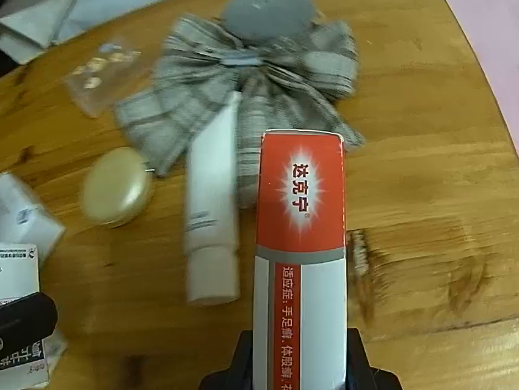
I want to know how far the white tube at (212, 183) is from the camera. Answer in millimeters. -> 196 mm
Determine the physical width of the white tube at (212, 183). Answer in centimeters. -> 2.7 cm
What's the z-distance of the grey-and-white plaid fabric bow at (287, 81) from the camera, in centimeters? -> 20.2 cm
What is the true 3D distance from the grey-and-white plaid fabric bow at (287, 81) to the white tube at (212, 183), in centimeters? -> 7.2 cm
